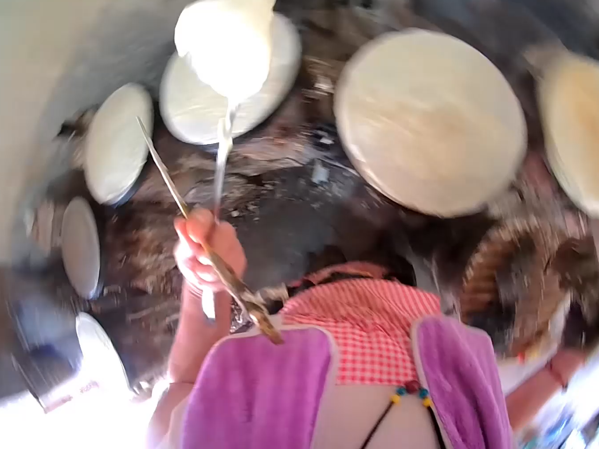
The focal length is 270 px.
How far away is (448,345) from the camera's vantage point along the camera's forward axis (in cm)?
24.2

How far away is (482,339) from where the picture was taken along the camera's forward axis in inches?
10.17

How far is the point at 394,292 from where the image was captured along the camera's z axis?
0.36m

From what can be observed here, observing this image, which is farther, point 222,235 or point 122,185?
point 122,185

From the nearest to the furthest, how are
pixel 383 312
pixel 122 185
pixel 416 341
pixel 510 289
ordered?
pixel 416 341 < pixel 383 312 < pixel 510 289 < pixel 122 185

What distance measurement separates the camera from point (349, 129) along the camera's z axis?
490 millimetres

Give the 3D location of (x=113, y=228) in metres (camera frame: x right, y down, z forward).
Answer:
(-0.690, 0.024, 0.839)

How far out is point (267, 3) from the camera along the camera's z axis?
146mm

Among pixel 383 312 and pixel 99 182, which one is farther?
pixel 99 182

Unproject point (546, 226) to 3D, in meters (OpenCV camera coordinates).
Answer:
(0.603, 0.016, 0.459)

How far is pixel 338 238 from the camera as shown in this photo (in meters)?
1.31

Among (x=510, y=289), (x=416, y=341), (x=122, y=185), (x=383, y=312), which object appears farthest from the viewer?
(x=122, y=185)

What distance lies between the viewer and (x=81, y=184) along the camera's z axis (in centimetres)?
102.0

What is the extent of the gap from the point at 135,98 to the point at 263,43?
712mm

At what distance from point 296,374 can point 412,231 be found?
3.387 feet

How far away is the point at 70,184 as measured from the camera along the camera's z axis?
1.00m

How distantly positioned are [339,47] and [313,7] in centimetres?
25.5

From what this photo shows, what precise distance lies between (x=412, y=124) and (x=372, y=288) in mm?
301

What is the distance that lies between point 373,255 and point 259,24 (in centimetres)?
118.4

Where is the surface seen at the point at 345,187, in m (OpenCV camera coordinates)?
(0.221, -0.177, 1.296)

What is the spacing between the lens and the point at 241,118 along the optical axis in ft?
1.76

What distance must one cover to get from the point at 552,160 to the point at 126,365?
1.63 metres
